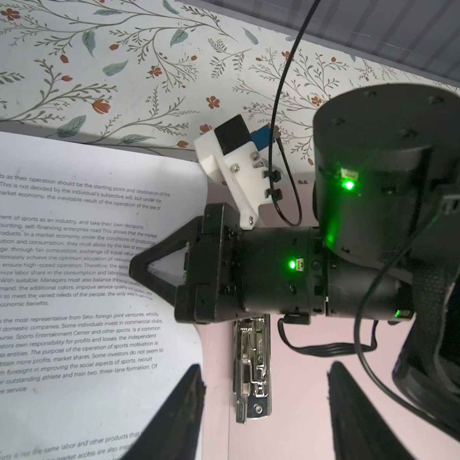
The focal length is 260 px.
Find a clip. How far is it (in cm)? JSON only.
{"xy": [252, 350], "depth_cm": 22.7}
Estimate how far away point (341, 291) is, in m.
0.147
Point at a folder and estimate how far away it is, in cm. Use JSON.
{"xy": [294, 398], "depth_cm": 22.7}
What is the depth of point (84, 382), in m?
0.195
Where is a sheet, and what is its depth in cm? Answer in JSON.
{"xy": [36, 259], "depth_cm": 20.9}
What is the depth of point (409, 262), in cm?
11.5
